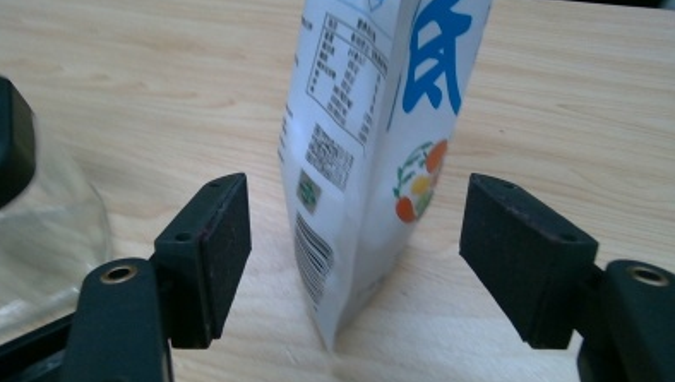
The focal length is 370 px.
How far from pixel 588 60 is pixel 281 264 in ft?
0.921

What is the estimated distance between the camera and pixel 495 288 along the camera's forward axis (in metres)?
0.089

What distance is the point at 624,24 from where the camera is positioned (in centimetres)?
32.3

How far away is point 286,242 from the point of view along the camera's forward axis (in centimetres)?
19.1

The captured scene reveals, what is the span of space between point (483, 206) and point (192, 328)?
7.2 centimetres

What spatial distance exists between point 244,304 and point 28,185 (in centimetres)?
9.6

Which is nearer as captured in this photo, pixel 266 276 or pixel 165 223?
pixel 266 276

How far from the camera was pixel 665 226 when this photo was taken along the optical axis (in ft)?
0.628

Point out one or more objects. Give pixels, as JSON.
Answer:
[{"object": "upright pouch", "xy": [376, 143]}]

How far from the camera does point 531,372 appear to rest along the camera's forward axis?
0.149 m

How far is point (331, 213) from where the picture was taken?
0.334 feet

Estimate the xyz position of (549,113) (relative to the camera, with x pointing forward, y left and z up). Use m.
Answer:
(0.251, -0.141, 0.052)

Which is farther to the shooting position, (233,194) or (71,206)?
(71,206)

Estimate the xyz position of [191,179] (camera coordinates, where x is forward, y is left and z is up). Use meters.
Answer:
(0.220, 0.088, 0.007)

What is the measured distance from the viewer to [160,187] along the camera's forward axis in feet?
0.711

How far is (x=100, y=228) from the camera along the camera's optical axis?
0.198 meters

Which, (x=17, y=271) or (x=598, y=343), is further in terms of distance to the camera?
(x=17, y=271)

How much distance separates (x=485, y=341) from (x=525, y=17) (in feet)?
0.991
